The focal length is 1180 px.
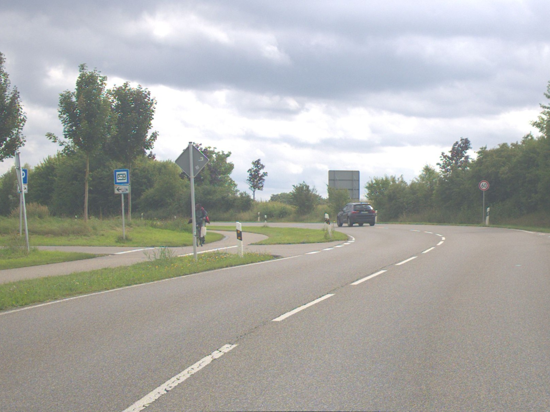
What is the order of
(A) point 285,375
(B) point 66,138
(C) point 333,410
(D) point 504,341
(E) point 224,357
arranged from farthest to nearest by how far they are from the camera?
(B) point 66,138 → (D) point 504,341 → (E) point 224,357 → (A) point 285,375 → (C) point 333,410

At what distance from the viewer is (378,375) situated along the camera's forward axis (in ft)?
32.2

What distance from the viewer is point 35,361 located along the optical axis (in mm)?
10292

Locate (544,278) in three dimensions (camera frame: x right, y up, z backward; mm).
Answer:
(4647, -1240, -20258)

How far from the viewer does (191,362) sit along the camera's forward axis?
1031cm

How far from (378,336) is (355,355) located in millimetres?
1379

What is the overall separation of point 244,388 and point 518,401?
205 cm

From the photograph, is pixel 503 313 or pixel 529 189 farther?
pixel 529 189

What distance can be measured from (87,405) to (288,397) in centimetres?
147

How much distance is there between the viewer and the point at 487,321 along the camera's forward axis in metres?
13.7

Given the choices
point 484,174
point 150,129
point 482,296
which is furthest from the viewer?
point 484,174

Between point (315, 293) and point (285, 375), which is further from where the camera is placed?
point (315, 293)

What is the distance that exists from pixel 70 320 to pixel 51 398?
539 cm

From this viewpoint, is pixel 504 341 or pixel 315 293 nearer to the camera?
pixel 504 341

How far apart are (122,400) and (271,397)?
1096mm

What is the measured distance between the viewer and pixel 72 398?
28.0ft

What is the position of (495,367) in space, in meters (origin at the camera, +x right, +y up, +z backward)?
(1.91, -1.39, -10.16)

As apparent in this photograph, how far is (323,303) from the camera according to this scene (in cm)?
1595

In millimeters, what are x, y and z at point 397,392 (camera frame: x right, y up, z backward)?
(928, -1402, -8893)

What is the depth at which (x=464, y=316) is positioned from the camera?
14.2m

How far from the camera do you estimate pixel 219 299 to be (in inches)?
654

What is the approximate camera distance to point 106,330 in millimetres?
12809

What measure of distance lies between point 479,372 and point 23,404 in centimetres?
384
